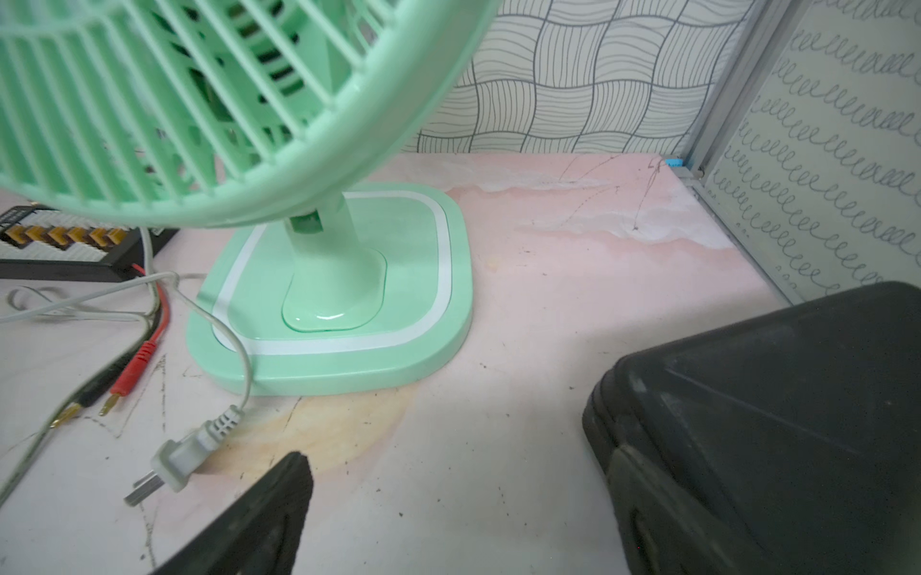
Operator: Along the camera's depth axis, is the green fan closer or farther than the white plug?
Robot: closer
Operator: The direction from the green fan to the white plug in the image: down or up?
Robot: down
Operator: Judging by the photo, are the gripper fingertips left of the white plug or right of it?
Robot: right
